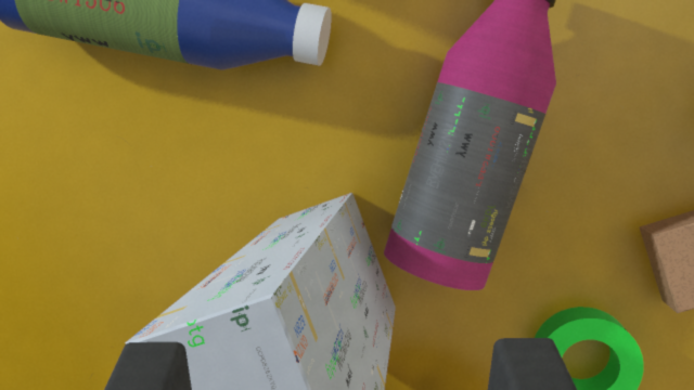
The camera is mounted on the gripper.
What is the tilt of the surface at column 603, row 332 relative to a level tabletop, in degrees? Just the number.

0

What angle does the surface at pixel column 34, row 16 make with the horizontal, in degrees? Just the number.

44

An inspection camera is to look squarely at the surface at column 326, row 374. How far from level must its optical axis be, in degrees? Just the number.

0

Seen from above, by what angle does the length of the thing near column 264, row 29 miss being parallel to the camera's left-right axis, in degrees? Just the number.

11

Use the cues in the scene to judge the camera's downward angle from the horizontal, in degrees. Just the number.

79

